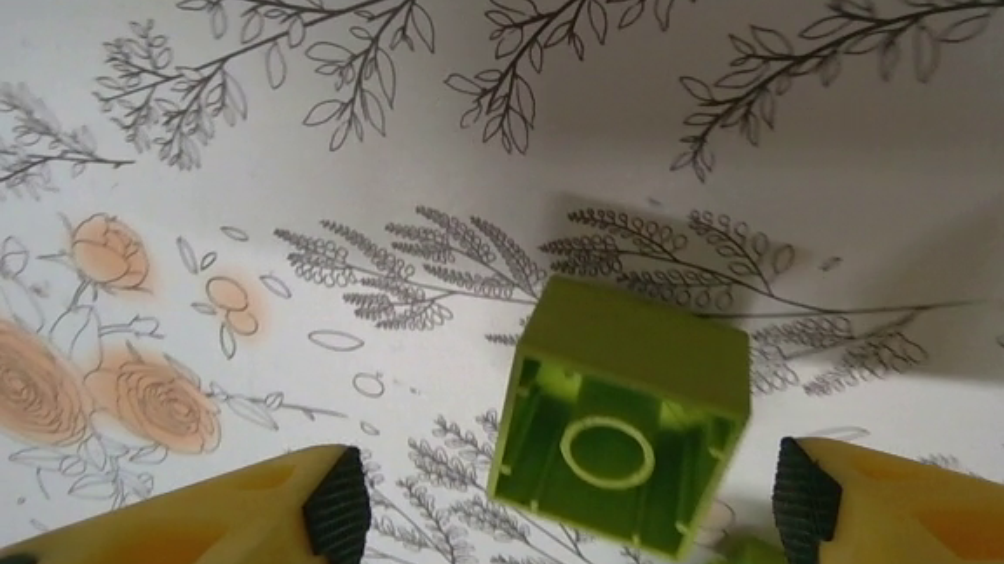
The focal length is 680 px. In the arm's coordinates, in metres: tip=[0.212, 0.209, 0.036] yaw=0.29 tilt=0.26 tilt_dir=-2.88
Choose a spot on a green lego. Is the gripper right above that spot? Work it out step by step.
Green lego: pixel (630, 389)
Spot straight below the gripper: (585, 430)
Offset right in the picture ≈ 0.006 m
Offset up in the picture ≈ 0.005 m
Picture right, in the arm's axes = (cos(yaw), sin(yaw)) = (cos(0.29), sin(0.29)) = (0.958, 0.286)
Picture up, in the arm's axes = (-sin(yaw), cos(yaw)) = (-0.286, 0.958)
Move = offset right × picture right + offset up × picture up = 0.006 × (0.958, 0.286) + 0.005 × (-0.286, 0.958) = (0.004, 0.007) m
New position = tip + move = (0.212, 0.209) + (0.004, 0.007) = (0.216, 0.216) m
Length of the move = √(0.004² + 0.007²) = 0.008 m
Lined up (within 0.02 m)? 0.008 < 0.02, so yes
